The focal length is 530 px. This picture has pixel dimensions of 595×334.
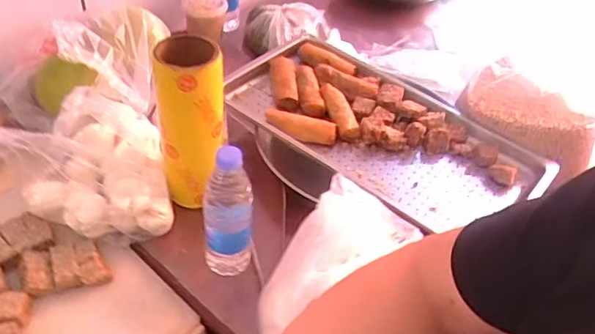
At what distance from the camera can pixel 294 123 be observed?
879 millimetres

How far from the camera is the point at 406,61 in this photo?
1.15m

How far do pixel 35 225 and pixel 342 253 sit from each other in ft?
1.60

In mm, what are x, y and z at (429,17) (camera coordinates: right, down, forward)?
(321, -364, 1283)

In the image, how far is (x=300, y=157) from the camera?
0.85 meters

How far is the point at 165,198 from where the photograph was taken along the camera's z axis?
2.642 feet

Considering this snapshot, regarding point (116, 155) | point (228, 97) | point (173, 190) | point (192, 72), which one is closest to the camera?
point (192, 72)

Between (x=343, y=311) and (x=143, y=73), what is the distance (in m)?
0.71

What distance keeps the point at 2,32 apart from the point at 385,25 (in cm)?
81.6

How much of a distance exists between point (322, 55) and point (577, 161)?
0.49 m

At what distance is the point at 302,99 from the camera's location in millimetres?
936

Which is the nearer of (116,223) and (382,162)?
(116,223)

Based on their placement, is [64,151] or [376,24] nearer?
[64,151]

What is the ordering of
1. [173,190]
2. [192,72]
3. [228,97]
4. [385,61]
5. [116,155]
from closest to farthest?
[192,72], [116,155], [173,190], [228,97], [385,61]

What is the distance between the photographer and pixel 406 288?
1.213 feet

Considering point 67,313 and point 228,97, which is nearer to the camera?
point 67,313

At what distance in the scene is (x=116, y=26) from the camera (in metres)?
0.97

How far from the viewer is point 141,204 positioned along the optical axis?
768mm

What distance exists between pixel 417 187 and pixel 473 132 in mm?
162

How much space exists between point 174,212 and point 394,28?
70.6 cm

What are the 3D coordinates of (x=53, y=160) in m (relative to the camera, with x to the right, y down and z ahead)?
(-0.328, -0.009, 0.705)

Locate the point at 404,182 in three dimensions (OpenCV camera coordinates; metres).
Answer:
(0.170, 0.025, 0.837)

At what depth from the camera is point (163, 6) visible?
3.862 feet
